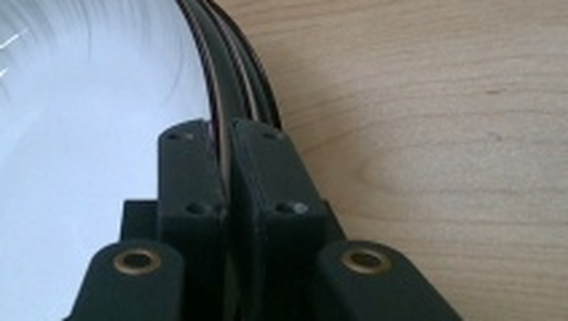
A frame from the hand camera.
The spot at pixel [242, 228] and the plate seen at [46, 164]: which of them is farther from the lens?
The plate seen at [46, 164], by depth.

